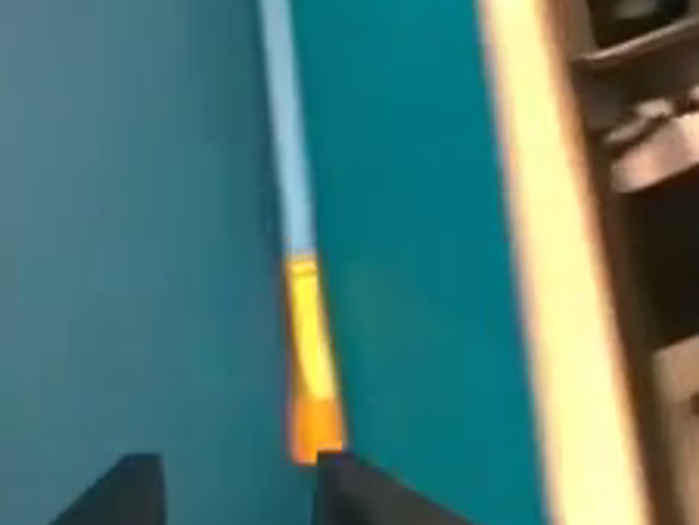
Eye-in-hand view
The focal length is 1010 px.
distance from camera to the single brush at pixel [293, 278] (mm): 271
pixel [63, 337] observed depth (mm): 230
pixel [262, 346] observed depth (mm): 264
